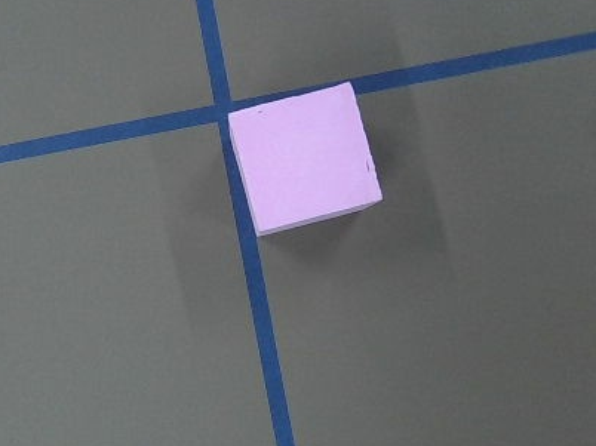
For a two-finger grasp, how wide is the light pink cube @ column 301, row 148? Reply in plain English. To fit around the light pink cube @ column 301, row 148, the fingers should spread 6.3 cm.
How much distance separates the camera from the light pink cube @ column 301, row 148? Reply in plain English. Relative to the camera, the light pink cube @ column 301, row 148 sits at a depth of 33.6 cm.
